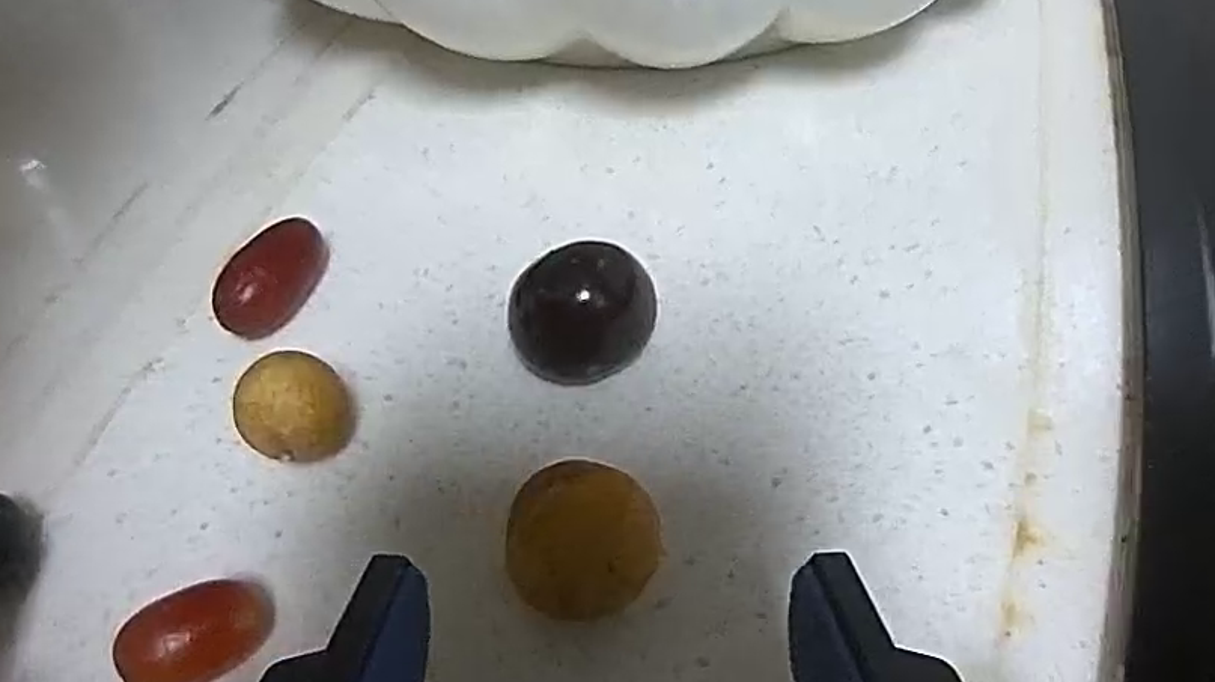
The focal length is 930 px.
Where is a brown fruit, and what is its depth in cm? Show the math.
Position in the image: (581, 536)
Opposite edges: (584, 459), (584, 619)
Size in the image = 619 - 459 = 160 px
Real size ≈ 2.5 cm
Distance from the camera = focal length · real size / size in the image = 930 · 2.5 / 160 = 14.5 cm
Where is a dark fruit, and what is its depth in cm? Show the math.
Position in the image: (581, 304)
Opposite edges: (514, 345), (650, 277)
Size in the image = √((650 - 514)² + (345 - 277)²) = 152 px
Real size ≈ 2.9 cm
Distance from the camera = focal length · real size / size in the image = 930 · 2.9 / 152 = 17.7 cm
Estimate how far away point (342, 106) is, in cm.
25.6
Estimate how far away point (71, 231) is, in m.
0.234
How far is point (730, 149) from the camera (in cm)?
22.8
